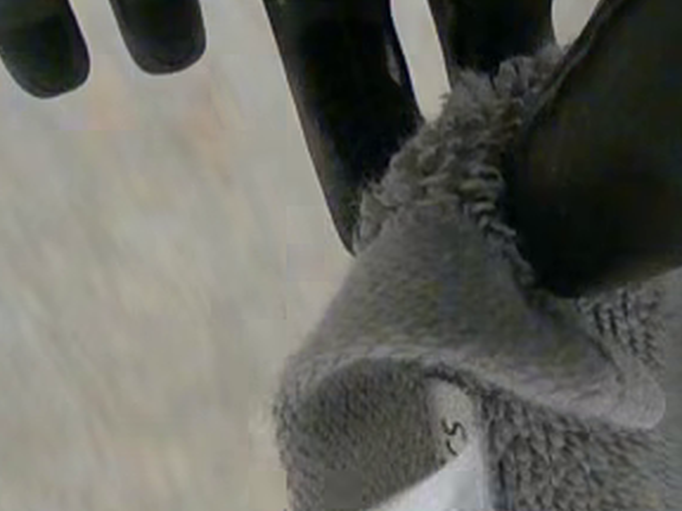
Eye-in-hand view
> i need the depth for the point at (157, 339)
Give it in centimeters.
Roughly 52.9 centimetres
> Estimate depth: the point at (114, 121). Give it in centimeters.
Roughly 54.0 centimetres
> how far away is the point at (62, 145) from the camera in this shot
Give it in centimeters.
Roughly 53.7 centimetres
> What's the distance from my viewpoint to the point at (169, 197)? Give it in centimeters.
Roughly 53.8 centimetres
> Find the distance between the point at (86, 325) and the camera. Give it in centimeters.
Roughly 52.7 centimetres
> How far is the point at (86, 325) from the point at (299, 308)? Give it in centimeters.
Roughly 11.7 centimetres
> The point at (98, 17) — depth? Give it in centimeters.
Roughly 54.5 centimetres
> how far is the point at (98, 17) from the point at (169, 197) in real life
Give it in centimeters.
Roughly 10.7 centimetres
